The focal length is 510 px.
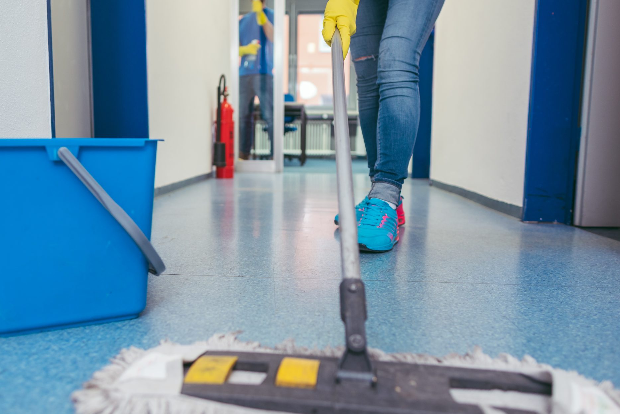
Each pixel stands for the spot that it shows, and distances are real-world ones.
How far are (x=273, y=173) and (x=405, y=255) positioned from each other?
3.16 m

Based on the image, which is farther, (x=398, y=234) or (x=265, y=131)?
(x=265, y=131)

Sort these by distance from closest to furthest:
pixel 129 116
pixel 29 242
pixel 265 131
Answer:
1. pixel 29 242
2. pixel 129 116
3. pixel 265 131

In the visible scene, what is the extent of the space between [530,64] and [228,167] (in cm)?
238

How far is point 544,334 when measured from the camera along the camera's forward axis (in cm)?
73

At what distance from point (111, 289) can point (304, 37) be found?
7.91 metres

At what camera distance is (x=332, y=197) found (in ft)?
8.22

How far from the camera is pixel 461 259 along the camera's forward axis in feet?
3.95

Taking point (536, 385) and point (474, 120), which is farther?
point (474, 120)

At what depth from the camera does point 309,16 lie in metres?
8.12

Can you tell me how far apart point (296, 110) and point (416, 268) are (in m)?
4.78

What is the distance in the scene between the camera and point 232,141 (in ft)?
12.4

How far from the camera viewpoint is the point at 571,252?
1.31m

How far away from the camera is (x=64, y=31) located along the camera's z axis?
1948mm

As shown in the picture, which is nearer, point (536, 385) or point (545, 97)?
point (536, 385)

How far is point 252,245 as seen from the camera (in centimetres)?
129

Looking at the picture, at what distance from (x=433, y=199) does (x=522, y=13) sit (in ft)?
3.05

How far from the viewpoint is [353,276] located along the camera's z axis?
548mm

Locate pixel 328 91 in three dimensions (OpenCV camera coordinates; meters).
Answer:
(0.28, -1.83, 8.20)

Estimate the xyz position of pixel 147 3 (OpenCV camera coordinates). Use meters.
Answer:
(-0.71, -0.88, 2.20)

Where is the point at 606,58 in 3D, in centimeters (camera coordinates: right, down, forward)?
(90, -45, 166)

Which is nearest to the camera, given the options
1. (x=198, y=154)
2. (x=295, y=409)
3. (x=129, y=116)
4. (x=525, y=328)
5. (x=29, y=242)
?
(x=295, y=409)

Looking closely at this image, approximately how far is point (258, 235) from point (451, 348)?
2.79 feet
